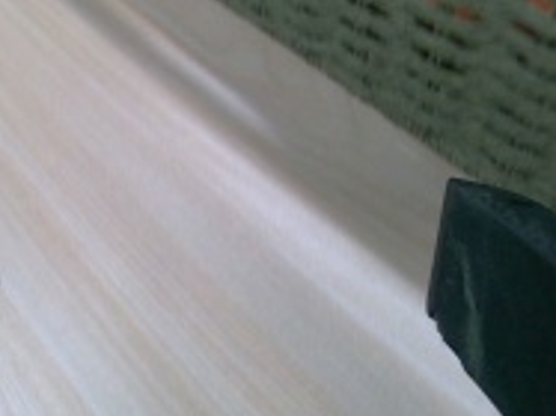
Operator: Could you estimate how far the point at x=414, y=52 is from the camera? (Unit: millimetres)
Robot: 200
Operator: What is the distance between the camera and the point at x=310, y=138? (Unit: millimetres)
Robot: 240
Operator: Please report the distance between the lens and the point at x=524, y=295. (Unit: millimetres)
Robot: 87
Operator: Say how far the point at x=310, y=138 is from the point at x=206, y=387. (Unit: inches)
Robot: 3.7
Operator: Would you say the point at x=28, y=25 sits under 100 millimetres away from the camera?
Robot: no
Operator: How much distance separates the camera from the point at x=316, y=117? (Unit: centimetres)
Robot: 24.4
